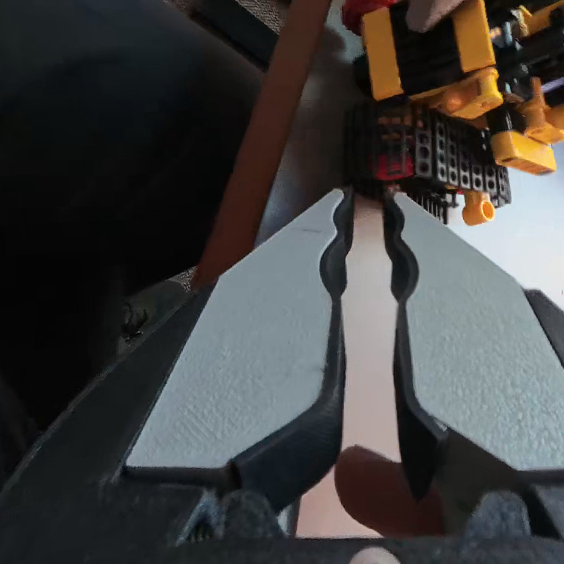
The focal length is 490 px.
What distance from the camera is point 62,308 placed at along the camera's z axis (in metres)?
0.329

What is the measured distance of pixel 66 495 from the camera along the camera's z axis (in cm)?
6.9

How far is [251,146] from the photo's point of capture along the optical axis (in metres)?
0.158

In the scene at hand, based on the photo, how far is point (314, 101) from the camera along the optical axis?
14.8 centimetres

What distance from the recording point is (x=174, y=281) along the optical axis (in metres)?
0.854

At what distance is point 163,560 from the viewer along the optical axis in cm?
5.7
